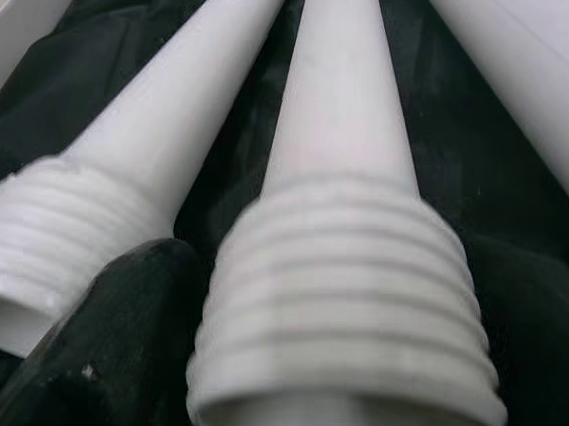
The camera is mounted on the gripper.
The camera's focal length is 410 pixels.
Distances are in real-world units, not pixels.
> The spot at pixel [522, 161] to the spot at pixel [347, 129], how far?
5.4 cm
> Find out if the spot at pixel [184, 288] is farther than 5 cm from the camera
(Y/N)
Y
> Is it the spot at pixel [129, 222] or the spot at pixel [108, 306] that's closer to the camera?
The spot at pixel [108, 306]
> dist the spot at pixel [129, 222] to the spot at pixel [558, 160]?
9.7 cm
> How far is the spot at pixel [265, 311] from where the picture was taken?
5.8 cm
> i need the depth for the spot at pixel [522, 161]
10.9 cm
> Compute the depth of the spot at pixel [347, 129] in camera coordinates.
8.9 cm
